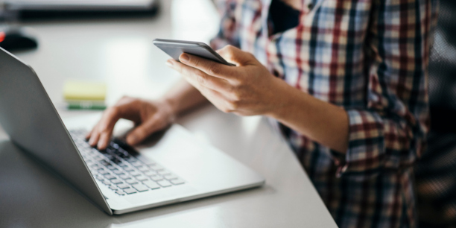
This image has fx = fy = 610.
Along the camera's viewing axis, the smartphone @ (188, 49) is 0.898 m out.
